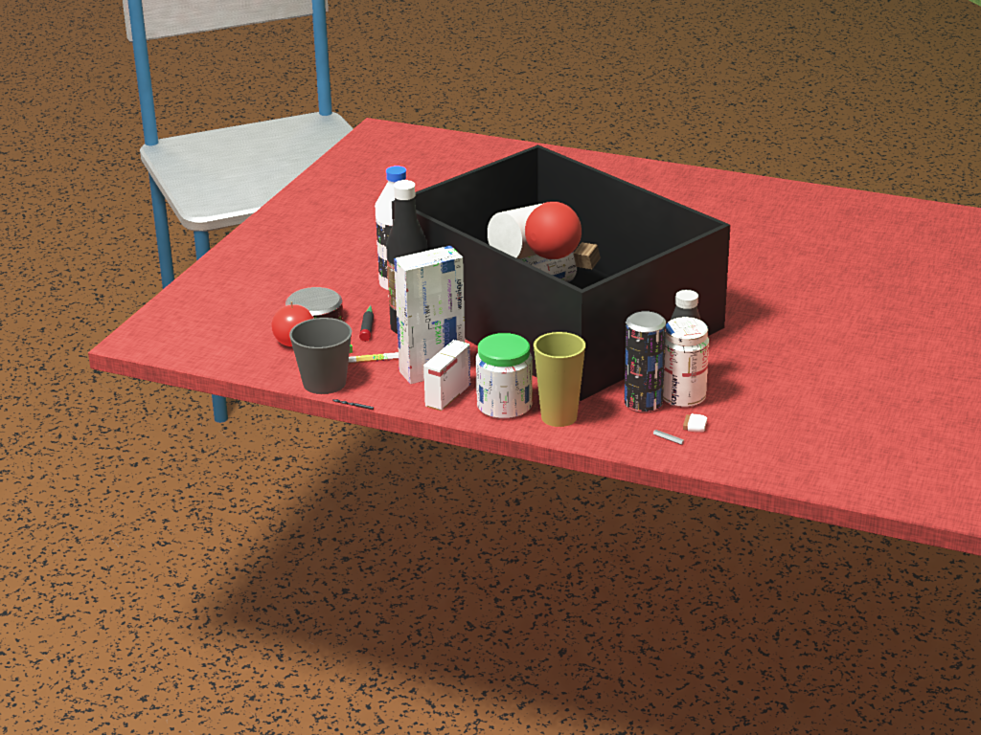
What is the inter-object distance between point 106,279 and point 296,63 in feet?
4.67

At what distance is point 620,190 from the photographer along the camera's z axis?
106.54 inches

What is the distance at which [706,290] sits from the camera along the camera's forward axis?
8.484ft

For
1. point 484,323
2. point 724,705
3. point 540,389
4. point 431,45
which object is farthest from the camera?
point 431,45

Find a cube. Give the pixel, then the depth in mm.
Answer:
(586, 256), 2715 mm

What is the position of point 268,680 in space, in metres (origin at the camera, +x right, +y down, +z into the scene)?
(-0.365, 0.517, 2.949)

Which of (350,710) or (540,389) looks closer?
(540,389)

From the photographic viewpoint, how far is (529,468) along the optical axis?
3.48m

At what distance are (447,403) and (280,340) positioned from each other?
0.29 metres

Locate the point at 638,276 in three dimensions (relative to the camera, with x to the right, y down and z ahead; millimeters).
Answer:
(204, -126, 2464)

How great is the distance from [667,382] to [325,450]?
124.5 centimetres

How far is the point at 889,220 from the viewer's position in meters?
2.96

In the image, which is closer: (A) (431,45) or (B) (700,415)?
(B) (700,415)

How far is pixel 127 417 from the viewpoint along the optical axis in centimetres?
366.3

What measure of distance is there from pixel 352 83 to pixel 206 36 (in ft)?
2.09

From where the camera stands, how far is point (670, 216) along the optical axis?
8.675ft

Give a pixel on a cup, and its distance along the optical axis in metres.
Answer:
[322,353], 2.460 metres

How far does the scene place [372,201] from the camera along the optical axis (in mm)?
3050

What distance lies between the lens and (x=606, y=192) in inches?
107.50
